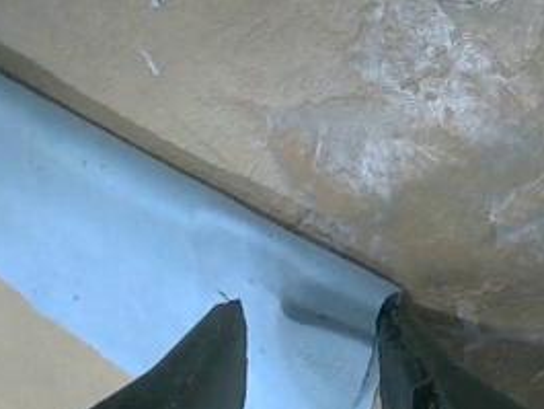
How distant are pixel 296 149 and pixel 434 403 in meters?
0.07

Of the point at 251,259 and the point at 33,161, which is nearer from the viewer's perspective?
the point at 251,259

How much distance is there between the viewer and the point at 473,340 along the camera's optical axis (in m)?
0.14

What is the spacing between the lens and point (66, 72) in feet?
0.60

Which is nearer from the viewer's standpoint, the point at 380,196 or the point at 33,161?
the point at 380,196

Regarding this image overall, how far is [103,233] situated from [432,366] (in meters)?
0.10

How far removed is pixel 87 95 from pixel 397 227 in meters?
0.08

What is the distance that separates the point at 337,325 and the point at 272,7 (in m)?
0.06

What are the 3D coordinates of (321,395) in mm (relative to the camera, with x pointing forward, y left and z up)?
(163, -10, -39)

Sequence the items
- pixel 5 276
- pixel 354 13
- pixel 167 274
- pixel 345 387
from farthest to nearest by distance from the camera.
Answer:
pixel 5 276 → pixel 167 274 → pixel 345 387 → pixel 354 13

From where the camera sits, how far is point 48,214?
19.7cm

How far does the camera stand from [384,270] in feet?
0.48

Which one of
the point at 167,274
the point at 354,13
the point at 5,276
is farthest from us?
the point at 5,276

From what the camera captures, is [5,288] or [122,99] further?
[5,288]

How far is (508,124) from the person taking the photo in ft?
0.41

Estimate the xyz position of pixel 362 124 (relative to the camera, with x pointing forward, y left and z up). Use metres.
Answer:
(0.140, -0.016, 0.014)

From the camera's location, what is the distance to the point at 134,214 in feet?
0.58

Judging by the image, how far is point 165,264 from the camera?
178mm

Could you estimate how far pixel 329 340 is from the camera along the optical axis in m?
0.16

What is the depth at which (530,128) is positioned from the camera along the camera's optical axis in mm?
122

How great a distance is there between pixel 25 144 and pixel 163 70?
47 mm

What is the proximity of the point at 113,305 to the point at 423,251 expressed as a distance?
0.09 meters

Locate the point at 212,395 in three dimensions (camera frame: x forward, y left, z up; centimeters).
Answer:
(11.2, 0.8, -2.6)
